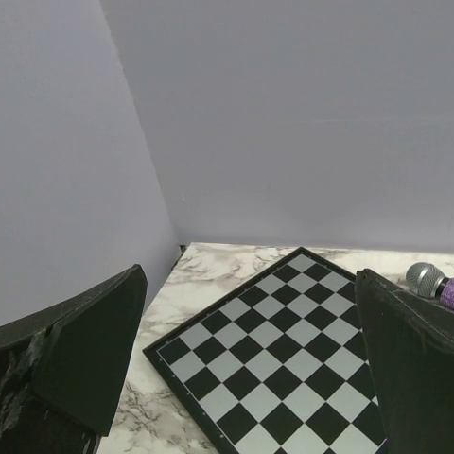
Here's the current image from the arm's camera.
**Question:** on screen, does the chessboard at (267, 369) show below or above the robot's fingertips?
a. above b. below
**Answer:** b

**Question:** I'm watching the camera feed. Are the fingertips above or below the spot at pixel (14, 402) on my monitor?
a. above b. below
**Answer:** a

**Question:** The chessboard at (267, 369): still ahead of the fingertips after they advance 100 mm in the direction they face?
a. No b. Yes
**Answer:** a

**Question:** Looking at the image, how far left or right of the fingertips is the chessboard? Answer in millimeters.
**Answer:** Right by 10 mm.

